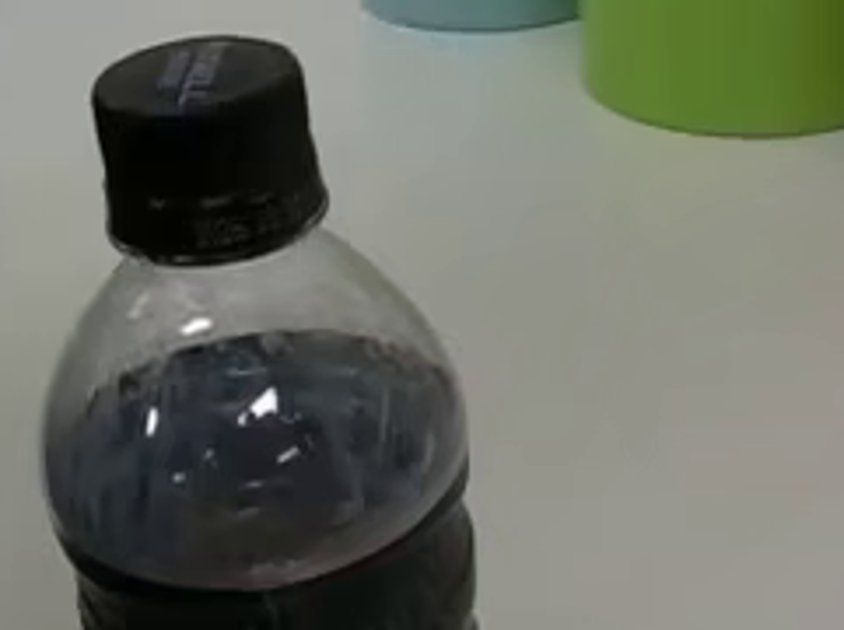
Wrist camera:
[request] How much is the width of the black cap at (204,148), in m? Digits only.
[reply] 0.028
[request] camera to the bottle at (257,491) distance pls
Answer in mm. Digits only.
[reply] 196
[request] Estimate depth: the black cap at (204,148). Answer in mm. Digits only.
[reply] 184
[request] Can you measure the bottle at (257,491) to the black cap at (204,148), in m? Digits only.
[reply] 0.049
